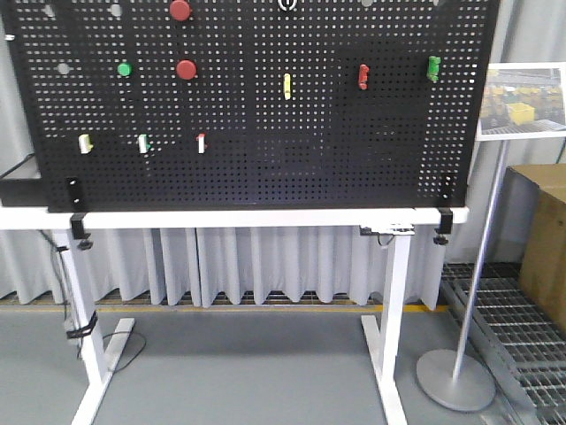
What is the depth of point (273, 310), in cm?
203.9
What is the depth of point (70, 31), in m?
0.883
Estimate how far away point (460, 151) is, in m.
1.016
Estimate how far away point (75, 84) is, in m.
0.935
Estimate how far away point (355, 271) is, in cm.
196.8
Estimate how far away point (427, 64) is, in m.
0.910
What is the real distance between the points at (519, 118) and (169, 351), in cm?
154.7
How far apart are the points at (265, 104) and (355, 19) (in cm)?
25.2
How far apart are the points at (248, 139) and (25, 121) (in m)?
1.186
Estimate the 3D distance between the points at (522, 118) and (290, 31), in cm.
71.6
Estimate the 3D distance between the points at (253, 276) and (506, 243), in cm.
123.1
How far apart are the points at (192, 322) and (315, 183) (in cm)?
119.3
